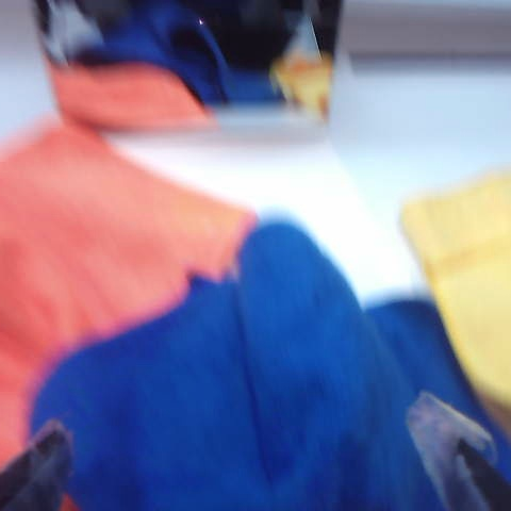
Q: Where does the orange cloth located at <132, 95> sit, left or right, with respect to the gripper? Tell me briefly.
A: left
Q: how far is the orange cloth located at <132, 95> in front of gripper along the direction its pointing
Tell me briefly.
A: 11.2 in more.
